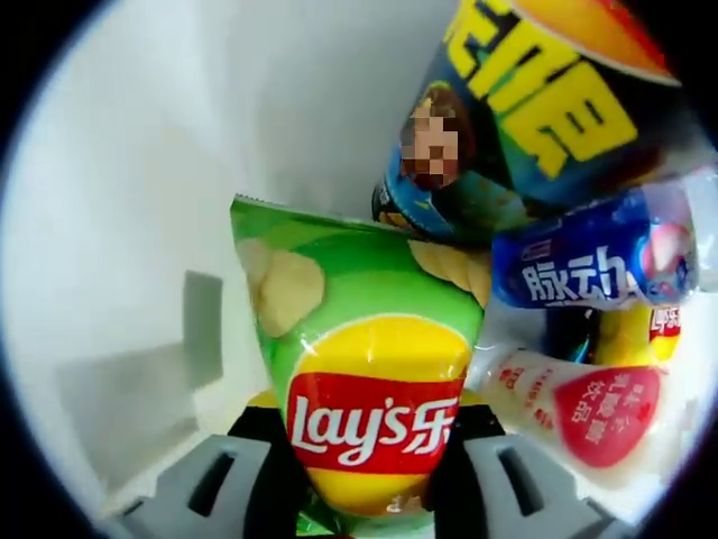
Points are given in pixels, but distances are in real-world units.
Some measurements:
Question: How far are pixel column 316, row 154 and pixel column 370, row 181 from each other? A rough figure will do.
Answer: 4cm

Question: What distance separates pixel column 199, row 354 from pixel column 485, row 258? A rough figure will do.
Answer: 12cm

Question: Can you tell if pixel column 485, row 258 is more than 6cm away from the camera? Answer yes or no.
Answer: yes

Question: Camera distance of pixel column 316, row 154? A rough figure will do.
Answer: 12cm

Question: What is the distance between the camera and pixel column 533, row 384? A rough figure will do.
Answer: 10cm

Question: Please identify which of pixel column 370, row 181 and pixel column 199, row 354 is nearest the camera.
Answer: pixel column 199, row 354

